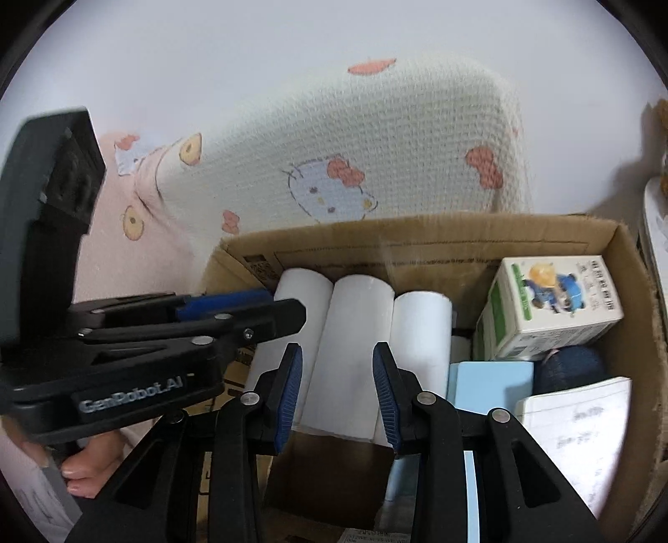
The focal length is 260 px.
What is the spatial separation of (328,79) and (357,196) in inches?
5.87

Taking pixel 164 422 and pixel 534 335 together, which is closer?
pixel 164 422

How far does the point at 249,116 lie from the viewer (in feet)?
0.81

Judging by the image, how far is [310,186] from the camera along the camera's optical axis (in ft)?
1.01

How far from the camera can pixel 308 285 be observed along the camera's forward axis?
6.60 inches

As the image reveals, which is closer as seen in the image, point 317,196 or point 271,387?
point 271,387

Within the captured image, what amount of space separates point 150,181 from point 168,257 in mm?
169

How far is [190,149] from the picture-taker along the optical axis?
30.1 centimetres

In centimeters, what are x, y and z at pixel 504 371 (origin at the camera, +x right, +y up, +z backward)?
(9.5, -5.0, -11.3)

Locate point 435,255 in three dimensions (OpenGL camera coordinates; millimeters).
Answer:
(58, 15, -139)

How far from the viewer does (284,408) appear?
0.260 ft

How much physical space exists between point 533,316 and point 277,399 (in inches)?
4.65

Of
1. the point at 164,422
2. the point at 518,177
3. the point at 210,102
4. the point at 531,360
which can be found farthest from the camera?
the point at 210,102

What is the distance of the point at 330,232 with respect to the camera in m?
0.14

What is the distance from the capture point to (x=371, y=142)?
234 mm

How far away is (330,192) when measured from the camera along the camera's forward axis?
0.31m

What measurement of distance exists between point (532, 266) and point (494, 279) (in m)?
0.03
